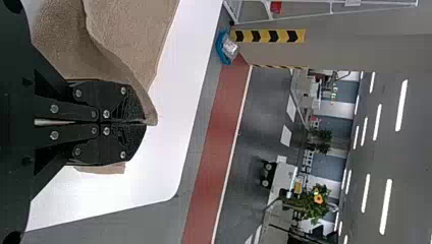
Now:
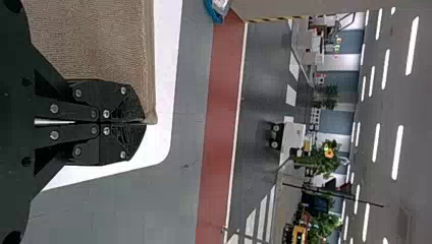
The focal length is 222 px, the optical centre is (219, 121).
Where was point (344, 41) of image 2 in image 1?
[341, 90]
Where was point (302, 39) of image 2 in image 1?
[301, 84]
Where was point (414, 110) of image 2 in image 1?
[402, 166]
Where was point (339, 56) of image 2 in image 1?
[335, 103]
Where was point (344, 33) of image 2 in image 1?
[341, 82]
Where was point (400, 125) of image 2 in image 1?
[389, 179]
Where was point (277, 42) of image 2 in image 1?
[278, 85]
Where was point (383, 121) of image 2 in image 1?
[373, 172]
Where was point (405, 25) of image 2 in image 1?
[395, 85]
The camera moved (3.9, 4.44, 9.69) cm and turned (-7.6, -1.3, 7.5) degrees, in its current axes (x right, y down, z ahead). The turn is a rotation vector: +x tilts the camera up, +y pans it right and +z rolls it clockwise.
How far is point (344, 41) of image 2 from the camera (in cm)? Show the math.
In image 1: (341, 90)
Lens distortion: small
Corrected for the turn = (341, 90) rotated by (7.6, 1.3, -7.5) degrees = (345, 42)
Parallax in x = 345 - 344 = 1 px, too small to triangulate
Depth ≈ 1293.2 cm
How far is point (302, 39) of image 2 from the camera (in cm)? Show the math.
In image 1: (301, 84)
Lens distortion: small
Corrected for the turn = (301, 84) rotated by (7.6, 1.3, -7.5) degrees = (302, 41)
Parallax in y = 41 - 39 = 2 px, too small to triangulate
Depth ≈ 659.1 cm
